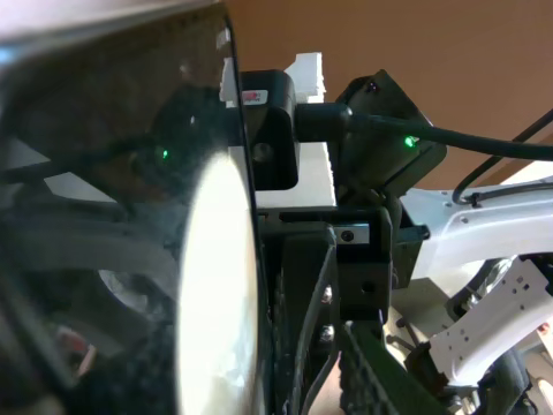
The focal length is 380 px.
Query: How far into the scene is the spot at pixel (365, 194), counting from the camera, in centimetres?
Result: 23.5
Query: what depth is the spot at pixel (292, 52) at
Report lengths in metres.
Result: 0.810
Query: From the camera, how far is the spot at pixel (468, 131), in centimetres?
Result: 81.2
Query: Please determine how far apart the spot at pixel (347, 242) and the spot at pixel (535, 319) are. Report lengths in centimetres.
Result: 34.9
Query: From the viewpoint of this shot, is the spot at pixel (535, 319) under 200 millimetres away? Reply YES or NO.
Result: NO.
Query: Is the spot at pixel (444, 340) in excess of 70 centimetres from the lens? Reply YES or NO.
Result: NO.
